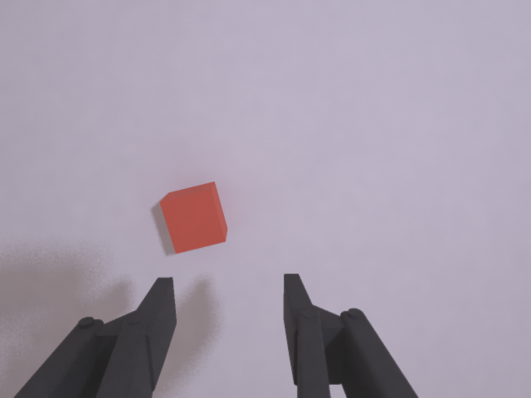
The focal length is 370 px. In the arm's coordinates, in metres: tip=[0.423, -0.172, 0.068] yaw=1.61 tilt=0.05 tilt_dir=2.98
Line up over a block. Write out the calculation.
Block: at (194, 217)
Where the gripper would land: (236, 222)
Gap right in the picture ~ -0.026 m
Gap up in the picture ~ 0.012 m
Picture right, in the arm's axes = (cos(yaw), sin(yaw)) = (cos(1.61), sin(1.61)) = (-0.039, 0.999)
Picture up, in the arm's axes = (-sin(yaw), cos(yaw)) = (-0.999, -0.039)
Move = gap right * picture right + gap up * picture up = -0.026 * (-0.039, 0.999) + 0.012 * (-0.999, -0.039) = (-0.011, -0.026) m
Goal = tip + move = (0.423, -0.172) + (-0.011, -0.026) = (0.412, -0.198) m
Distance to move = sqrt((-0.011)**2 + (-0.026)**2) = 0.028 m
Already lined up (within 0.02 m)? 0.028 >= 0.02, so no
